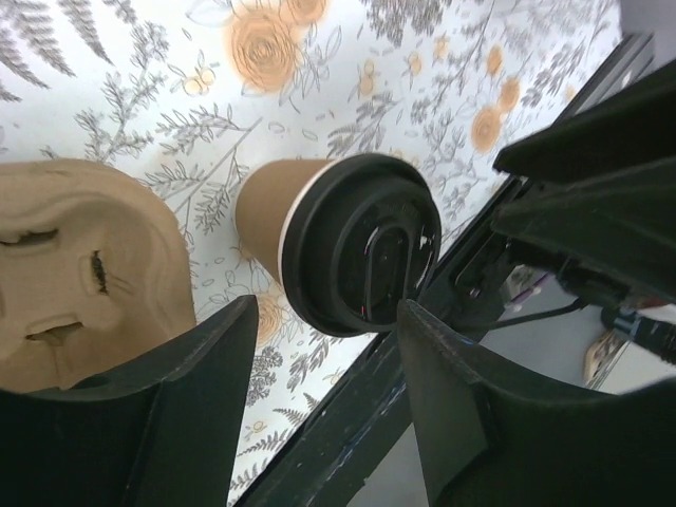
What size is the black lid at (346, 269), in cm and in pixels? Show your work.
Actual size ≈ 8.5 cm
Endpoints: (310, 324), (413, 168)
Apparent size = sqrt((413 - 310)^2 + (324 - 168)^2) = 187 px
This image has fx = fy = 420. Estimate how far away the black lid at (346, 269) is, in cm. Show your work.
Depth = focal length * actual size / apparent size = 420 * 8.5 / 187 = 19.1 cm
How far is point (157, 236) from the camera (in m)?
0.160
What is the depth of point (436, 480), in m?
0.094
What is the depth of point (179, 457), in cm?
7.5
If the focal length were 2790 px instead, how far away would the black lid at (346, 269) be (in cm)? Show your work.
Depth = focal length * actual size / apparent size = 2790 * 8.5 / 187 = 126.8 cm
